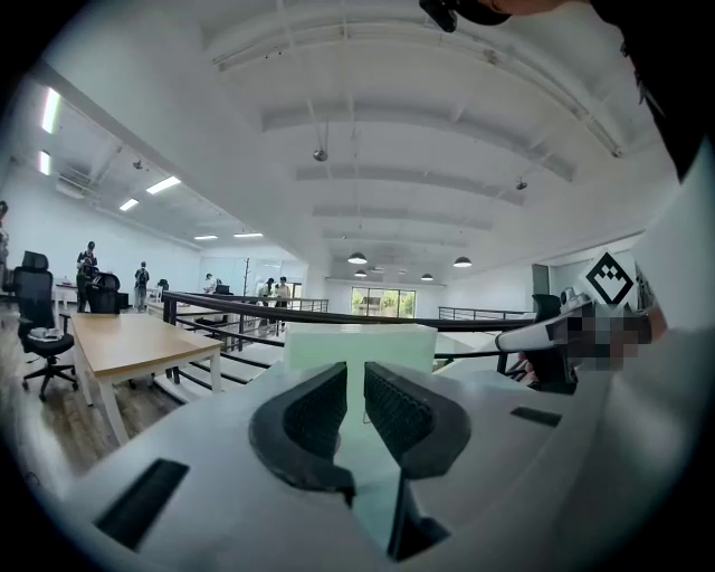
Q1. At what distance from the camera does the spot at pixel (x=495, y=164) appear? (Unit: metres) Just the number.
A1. 2.32

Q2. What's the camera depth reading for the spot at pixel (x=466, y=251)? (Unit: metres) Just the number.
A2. 6.02

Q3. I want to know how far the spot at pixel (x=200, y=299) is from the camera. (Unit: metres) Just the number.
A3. 1.13

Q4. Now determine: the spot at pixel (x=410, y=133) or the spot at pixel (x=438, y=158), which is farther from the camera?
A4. spot at pixel (x=438, y=158)

